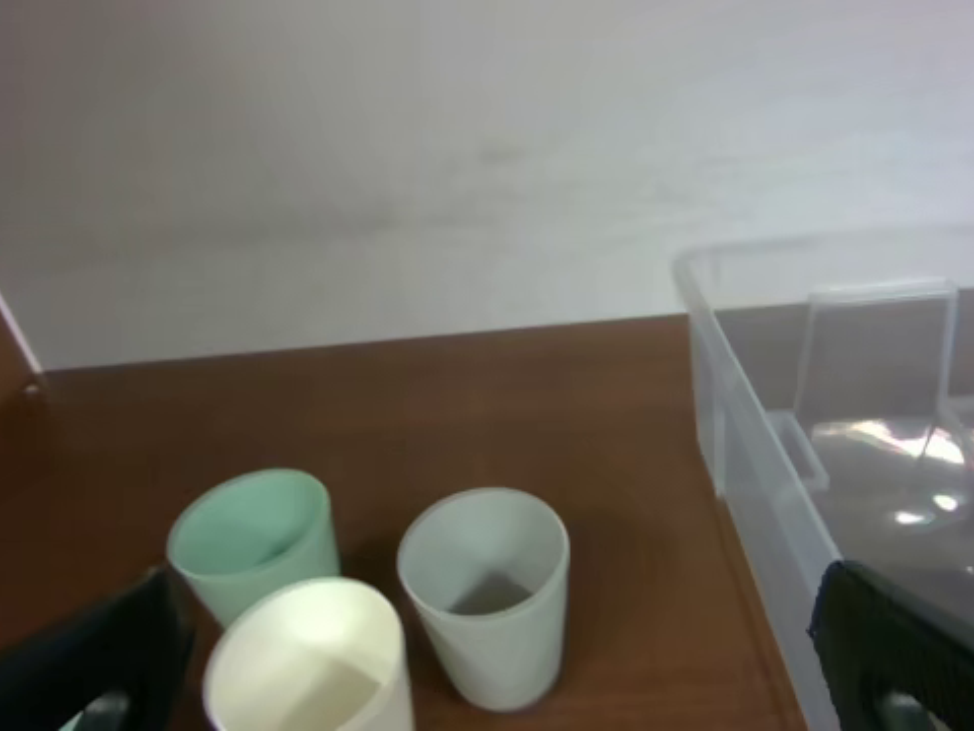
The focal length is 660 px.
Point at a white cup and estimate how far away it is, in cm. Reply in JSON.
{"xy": [485, 545], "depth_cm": 33.9}
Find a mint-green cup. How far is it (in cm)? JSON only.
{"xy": [250, 541], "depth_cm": 37.1}
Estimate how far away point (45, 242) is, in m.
0.646
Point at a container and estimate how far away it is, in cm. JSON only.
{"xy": [922, 364], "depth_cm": 44.1}
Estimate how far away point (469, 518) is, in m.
0.330
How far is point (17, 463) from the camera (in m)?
0.562
